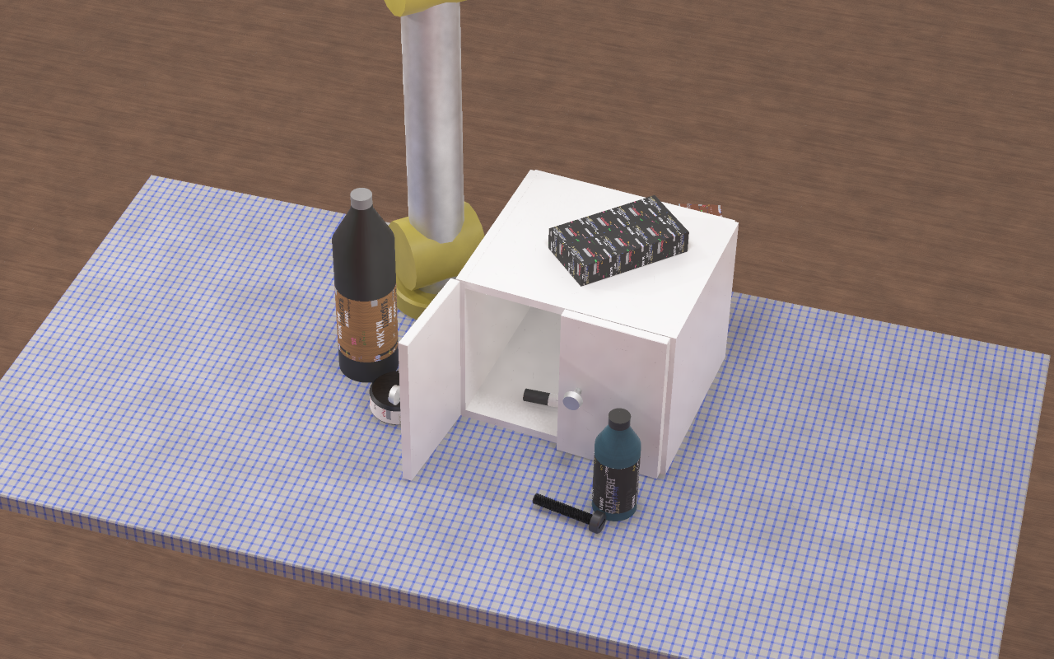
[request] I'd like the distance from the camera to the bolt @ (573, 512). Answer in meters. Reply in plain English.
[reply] Approximately 2.85 m.
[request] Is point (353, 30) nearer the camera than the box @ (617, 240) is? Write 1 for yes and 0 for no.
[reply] 0
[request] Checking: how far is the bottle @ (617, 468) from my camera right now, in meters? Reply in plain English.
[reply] That's 2.80 m.
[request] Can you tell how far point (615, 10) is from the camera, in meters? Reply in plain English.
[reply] About 5.47 m from the camera.
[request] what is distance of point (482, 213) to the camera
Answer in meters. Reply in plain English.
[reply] Point (482, 213) sits about 4.81 m away.
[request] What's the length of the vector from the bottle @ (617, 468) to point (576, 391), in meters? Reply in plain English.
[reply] Roughly 0.13 m.
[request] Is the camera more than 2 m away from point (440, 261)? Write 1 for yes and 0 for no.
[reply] 1
